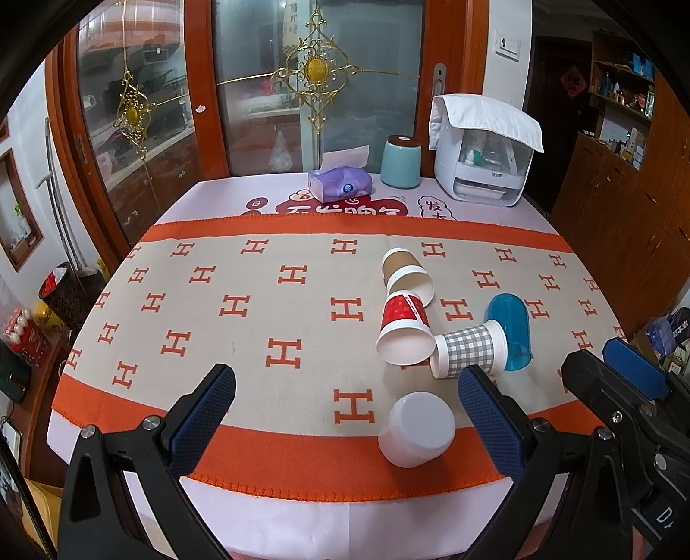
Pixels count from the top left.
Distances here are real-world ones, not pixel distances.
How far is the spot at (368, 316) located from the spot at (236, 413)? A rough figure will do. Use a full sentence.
A string stretched from the spot at (368, 316) to the spot at (236, 413) would measure 9 in.
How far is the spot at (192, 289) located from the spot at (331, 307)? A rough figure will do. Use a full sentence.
A string stretched from the spot at (192, 289) to the spot at (331, 307) would measure 10 in.
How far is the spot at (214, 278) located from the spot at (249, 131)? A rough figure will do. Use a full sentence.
A string stretched from the spot at (214, 278) to the spot at (249, 131) would measure 21 in.
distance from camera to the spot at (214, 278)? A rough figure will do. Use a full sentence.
Relative to the camera, the spot at (214, 278) sits at a depth of 17 in.
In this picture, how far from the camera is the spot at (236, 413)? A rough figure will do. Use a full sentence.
The z-distance from the camera to the spot at (236, 413) is 11 in.
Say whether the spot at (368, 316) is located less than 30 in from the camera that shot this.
Yes
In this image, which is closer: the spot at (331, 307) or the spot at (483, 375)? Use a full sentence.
Of the spot at (331, 307) and the spot at (483, 375), the shallower in depth is the spot at (483, 375).
